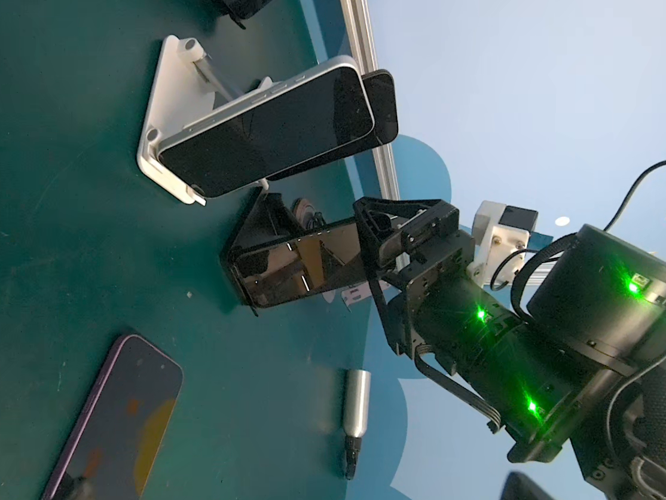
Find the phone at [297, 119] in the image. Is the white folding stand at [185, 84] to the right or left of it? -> Left
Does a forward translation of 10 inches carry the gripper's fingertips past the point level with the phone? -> Yes
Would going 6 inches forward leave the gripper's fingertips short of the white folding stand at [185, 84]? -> Yes
